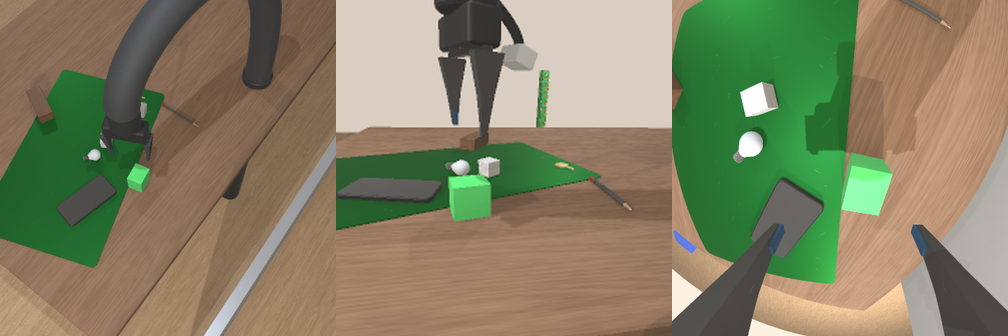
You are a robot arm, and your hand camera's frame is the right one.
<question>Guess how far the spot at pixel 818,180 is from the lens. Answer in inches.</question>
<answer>8.3 inches</answer>
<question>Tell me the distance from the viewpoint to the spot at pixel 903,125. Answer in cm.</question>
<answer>18.5 centimetres</answer>
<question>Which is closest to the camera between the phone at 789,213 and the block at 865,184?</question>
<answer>the block</answer>
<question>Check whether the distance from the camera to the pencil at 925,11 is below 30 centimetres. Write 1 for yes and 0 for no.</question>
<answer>1</answer>
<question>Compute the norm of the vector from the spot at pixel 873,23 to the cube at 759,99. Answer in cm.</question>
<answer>15.8 centimetres</answer>
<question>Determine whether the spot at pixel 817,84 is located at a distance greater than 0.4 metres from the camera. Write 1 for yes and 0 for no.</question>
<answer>0</answer>
